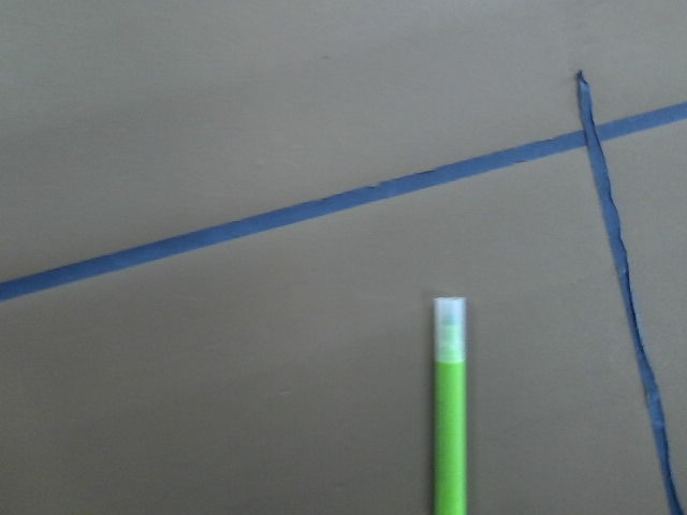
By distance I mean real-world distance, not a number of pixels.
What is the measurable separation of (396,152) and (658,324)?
0.192 m

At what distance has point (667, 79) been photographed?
30.2 cm

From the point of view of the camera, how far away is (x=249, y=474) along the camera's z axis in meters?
0.288

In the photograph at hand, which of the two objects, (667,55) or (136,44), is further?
(667,55)

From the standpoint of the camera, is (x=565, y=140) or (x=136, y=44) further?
(x=565, y=140)

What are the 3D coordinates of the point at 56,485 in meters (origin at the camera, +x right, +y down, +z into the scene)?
(-0.163, 0.127, 0.280)

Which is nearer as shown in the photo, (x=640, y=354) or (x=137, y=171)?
(x=137, y=171)

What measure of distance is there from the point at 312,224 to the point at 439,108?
10.0cm

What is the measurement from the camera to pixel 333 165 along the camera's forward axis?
0.941 feet

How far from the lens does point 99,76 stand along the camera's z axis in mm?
275

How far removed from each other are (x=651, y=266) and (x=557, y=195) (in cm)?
7.4

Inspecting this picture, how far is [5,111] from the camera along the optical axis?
27.2cm

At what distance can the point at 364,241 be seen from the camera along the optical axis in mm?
289

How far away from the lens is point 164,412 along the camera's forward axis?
284 mm

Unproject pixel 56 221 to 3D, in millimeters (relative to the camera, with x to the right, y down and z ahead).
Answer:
(-160, -22, 277)

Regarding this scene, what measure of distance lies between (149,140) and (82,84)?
4.7 centimetres

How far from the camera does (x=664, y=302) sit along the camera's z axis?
0.305m

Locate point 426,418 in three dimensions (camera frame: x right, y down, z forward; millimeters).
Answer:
(49, 94, 295)

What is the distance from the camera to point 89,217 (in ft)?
0.912

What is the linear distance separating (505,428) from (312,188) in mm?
183
